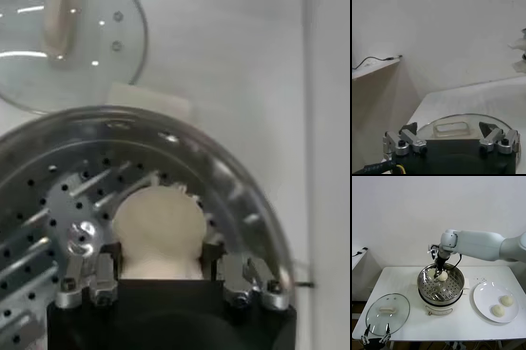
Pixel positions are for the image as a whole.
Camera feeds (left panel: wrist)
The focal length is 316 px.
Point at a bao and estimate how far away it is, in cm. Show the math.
Position in the image: (158, 231)
Endpoints: (113, 229), (207, 229)
Span in pixels = 207 - 113 = 94 px
Actual span ≈ 6.9 cm
Depth = focal length × actual span / span in pixels = 316 × 6.9 / 94 = 23.2 cm
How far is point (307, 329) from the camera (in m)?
0.485
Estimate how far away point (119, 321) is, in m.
0.134
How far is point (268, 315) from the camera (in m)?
0.142
